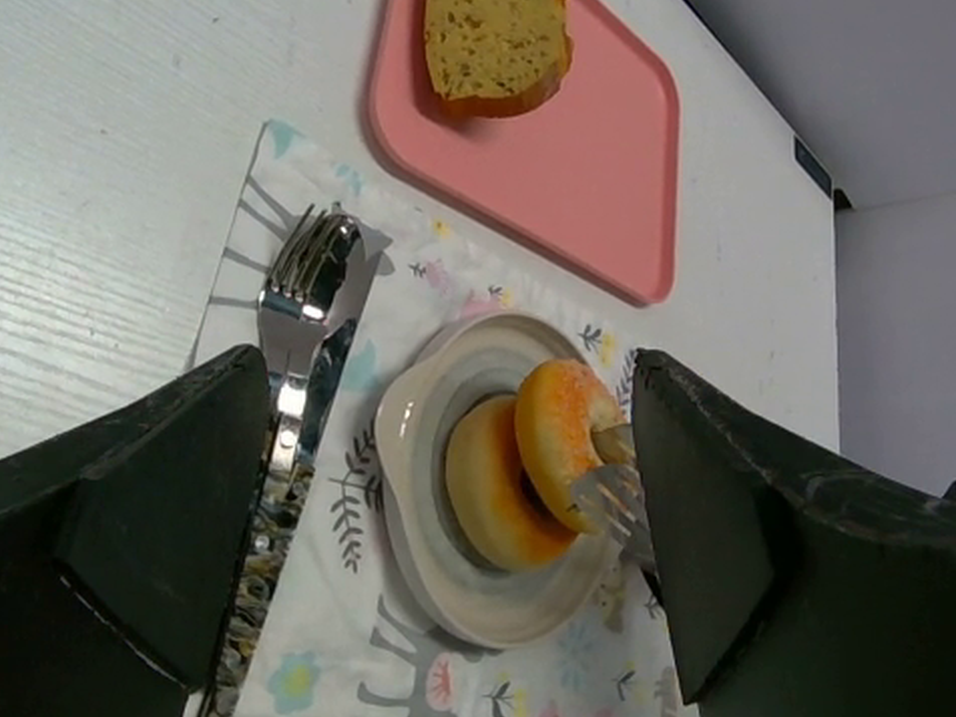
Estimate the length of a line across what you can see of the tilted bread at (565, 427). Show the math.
Physical size ≈ 7.6 cm
Opposite edges: (548, 506), (580, 361)
Size in pixels = √((580 − 548)² + (506 − 361)²) = 148 px
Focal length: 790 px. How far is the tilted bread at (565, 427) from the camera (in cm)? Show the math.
Depth = focal length × physical size / size in pixels = 790 × 7.6 / 148 = 40.6 cm
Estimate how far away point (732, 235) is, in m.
0.744
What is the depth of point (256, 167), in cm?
38.0
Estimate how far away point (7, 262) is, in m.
0.295
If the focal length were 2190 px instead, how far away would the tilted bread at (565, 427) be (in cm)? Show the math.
Depth = focal length × physical size / size in pixels = 2190 × 7.6 / 148 = 112.5 cm
